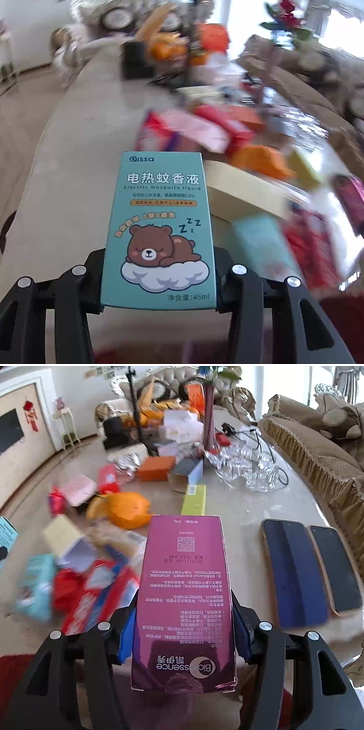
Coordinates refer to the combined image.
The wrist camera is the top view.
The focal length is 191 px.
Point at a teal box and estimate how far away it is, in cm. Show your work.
Position in the image: (159, 223)
Edge pixels: (108, 229), (211, 231)
Size in pixels = sqrt((211 - 108)^2 + (231 - 229)^2) = 103 px
Real size: about 4.6 cm
Distance = focal length * real size / size in pixels = 191 * 4.6 / 103 = 8.5 cm
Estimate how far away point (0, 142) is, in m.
1.113
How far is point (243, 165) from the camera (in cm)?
26.2
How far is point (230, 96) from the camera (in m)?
0.392
